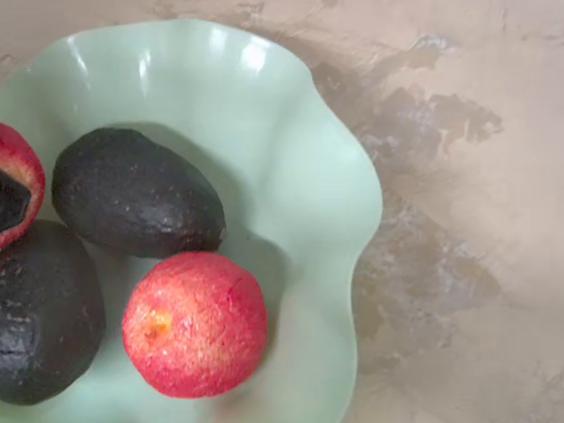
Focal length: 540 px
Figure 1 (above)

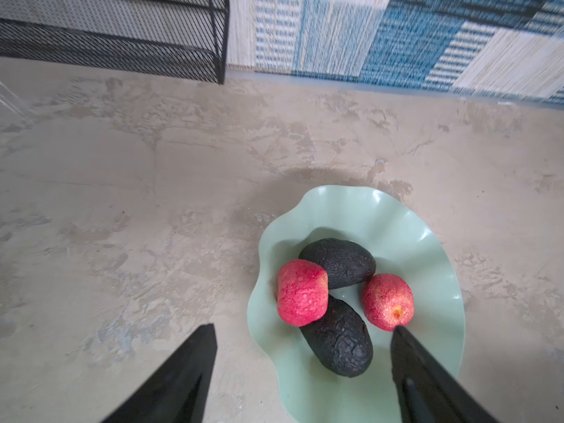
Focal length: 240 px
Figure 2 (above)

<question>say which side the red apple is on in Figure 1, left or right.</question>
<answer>Left.</answer>
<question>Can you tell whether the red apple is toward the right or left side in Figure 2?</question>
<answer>Right.</answer>
